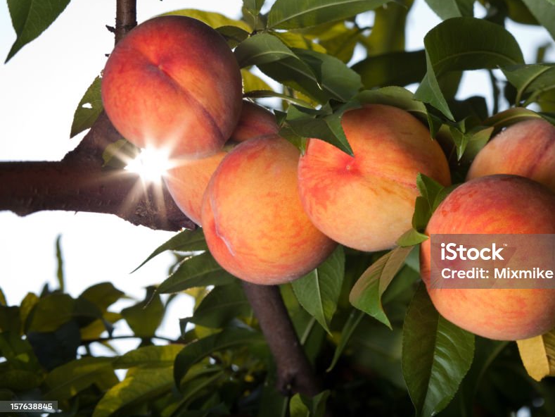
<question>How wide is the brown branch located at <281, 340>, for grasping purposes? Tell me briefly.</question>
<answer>Probably around 16 mm.</answer>
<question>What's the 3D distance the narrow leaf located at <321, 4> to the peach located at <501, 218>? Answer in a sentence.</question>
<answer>They're about 165 mm apart.</answer>
